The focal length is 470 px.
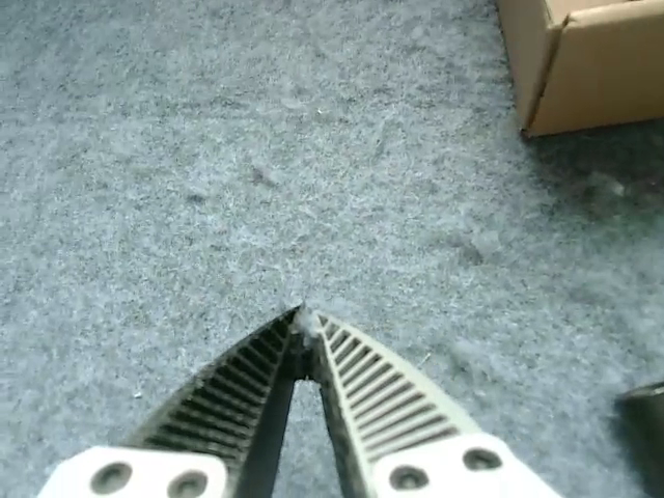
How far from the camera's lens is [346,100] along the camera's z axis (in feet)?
0.605

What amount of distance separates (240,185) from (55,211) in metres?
0.088

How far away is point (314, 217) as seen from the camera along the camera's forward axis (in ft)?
0.566

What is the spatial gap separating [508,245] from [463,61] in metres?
0.074

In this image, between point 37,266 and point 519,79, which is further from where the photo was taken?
point 37,266

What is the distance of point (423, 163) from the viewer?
16.8 centimetres

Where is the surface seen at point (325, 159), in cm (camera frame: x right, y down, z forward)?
(-0.2, -3.4, 17.9)

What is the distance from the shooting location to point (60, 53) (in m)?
0.237

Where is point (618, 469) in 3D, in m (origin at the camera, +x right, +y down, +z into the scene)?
(0.078, 0.060, 0.127)

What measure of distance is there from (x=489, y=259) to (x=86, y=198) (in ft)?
0.551

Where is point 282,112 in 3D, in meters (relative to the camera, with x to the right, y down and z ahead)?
(-0.020, -0.055, 0.191)

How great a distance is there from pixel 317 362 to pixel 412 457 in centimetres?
4.5

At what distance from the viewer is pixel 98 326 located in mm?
183

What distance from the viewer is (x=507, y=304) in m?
0.147

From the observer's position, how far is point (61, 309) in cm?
19.0

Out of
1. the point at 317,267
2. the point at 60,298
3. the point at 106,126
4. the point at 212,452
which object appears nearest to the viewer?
the point at 212,452

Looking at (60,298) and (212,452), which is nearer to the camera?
(212,452)

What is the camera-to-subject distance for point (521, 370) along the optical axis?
0.140 meters

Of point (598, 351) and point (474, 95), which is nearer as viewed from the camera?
point (598, 351)

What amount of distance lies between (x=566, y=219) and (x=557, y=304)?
0.028 meters

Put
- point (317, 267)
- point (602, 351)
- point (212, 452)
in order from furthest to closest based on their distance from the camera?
point (317, 267)
point (602, 351)
point (212, 452)

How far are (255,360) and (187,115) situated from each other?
13.4cm

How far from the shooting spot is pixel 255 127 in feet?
0.630
